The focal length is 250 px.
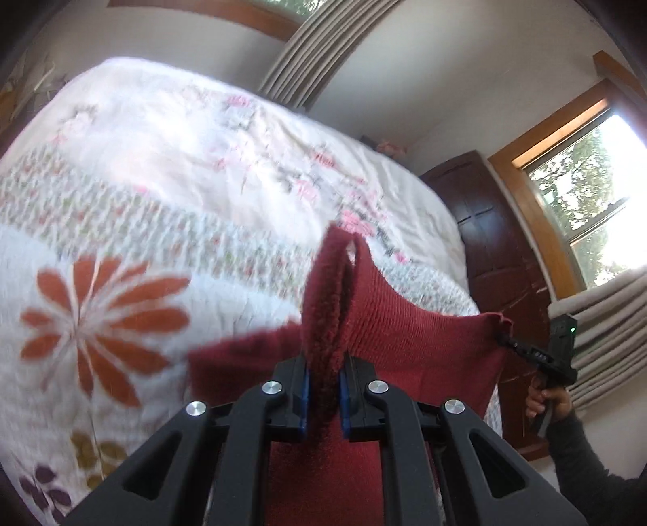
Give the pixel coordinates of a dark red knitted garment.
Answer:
(409, 336)

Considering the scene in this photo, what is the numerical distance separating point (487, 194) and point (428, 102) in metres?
0.889

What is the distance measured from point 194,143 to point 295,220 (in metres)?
0.391

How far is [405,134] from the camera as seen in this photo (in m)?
1.727

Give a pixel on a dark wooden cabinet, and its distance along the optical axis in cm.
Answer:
(493, 251), 109.5 cm

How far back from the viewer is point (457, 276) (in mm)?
1027

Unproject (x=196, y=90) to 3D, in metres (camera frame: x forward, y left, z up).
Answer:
(0.666, 0.494, 0.722)

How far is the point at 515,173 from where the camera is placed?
109.4 cm

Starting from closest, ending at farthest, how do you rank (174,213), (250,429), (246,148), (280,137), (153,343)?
(250,429), (153,343), (174,213), (246,148), (280,137)

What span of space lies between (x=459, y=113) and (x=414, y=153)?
0.555 m

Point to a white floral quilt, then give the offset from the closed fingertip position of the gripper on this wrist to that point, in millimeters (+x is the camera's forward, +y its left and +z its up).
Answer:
(121,211), offset (113, 272, 122)

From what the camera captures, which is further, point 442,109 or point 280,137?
point 442,109

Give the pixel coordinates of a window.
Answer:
[582,182]

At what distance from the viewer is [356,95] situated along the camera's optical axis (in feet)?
4.502

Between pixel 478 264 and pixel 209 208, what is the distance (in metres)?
1.252

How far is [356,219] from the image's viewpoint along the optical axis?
0.814 meters

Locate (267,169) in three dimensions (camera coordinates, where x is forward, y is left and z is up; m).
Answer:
(0.705, 0.176, 0.328)

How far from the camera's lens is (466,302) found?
2.102 ft

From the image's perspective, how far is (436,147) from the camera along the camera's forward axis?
5.348ft

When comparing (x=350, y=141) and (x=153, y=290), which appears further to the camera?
(x=350, y=141)

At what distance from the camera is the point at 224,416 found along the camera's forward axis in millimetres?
68
